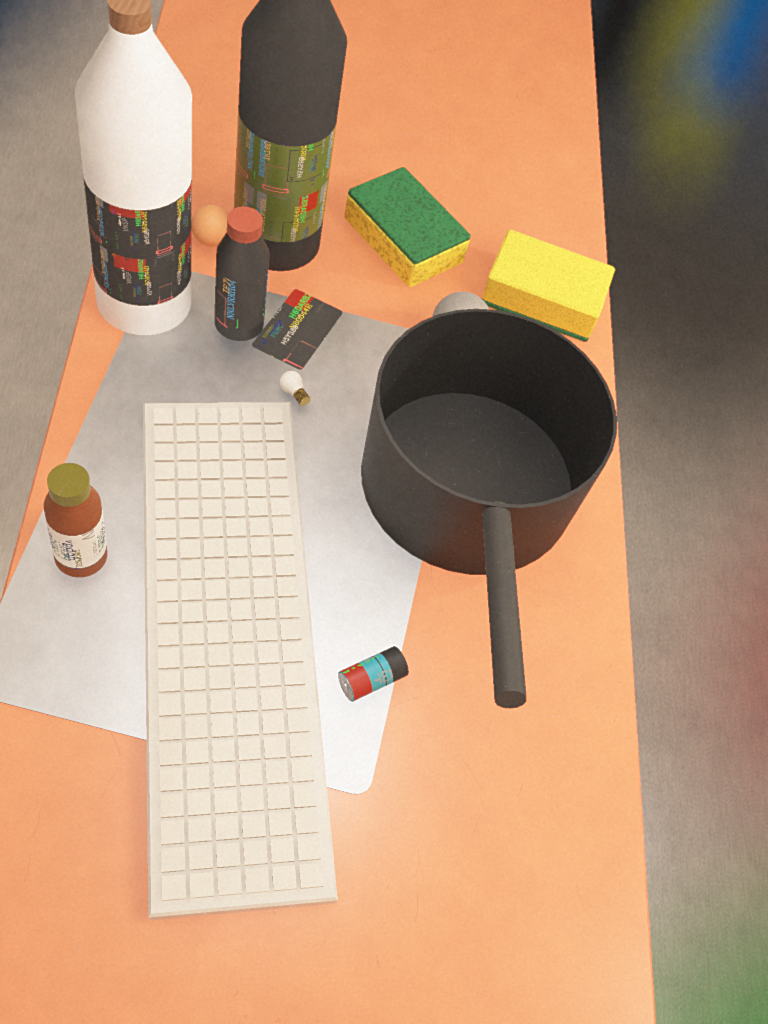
The distance from the camera to the sponge @ (406, 226) minus the distance to the point at (303, 883) comes out to three hundred twenty-three millimetres.
The distance from the camera to the point at (418, 56) minus the distance to the bottle @ (75, 521) comes out to four hundred eighty millimetres.
The distance from the camera to the point at (4, 197) minus the distance to the point at (170, 325) comes out to one thousand eighteen millimetres.
The distance from the camera to the point at (199, 439) minus the distance to the point at (285, 888) comes out to one hundred eighty-four millimetres.
The distance between the lens and the point at (190, 877) is seven hundred seventy-three millimetres.
